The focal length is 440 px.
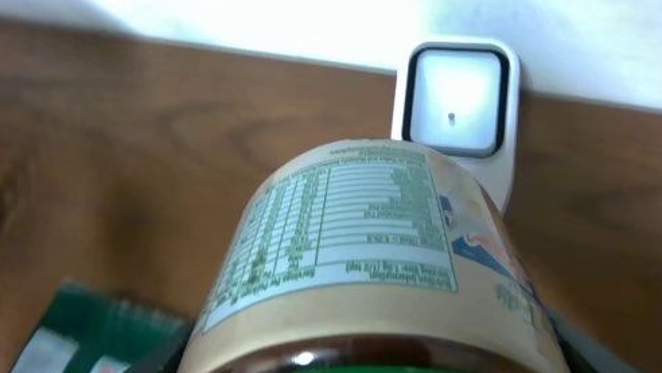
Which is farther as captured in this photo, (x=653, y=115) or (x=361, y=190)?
(x=653, y=115)

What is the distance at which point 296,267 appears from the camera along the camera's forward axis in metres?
0.072

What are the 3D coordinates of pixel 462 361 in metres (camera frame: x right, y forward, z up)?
(0.018, 0.059, -0.024)

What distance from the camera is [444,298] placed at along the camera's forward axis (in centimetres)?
6.4

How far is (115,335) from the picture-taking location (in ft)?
1.136

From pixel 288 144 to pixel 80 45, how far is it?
29.3 cm

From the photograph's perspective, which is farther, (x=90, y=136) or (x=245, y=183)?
(x=90, y=136)

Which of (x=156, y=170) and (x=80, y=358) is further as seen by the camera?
(x=156, y=170)

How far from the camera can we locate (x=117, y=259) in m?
0.387

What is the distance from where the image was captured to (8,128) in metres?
0.474

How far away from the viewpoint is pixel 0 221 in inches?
16.69

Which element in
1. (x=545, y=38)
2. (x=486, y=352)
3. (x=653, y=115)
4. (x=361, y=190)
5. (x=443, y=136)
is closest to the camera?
(x=486, y=352)

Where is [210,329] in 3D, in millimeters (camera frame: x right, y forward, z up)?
(-20, 73, -24)

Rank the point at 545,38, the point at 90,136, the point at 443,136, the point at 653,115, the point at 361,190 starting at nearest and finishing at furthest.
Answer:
the point at 361,190 < the point at 443,136 < the point at 545,38 < the point at 653,115 < the point at 90,136

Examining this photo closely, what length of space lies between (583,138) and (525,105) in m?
0.057

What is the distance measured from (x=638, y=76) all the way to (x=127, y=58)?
0.498 metres

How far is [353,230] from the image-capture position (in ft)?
0.247

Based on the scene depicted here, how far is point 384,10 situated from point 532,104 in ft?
0.522

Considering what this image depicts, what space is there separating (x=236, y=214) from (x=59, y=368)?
17.4cm

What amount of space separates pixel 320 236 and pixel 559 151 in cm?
35.1

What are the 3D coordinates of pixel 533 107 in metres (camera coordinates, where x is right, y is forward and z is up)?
(0.185, 0.387, 0.072)

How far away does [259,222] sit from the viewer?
0.300 feet

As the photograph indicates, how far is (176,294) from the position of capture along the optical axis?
36.4cm
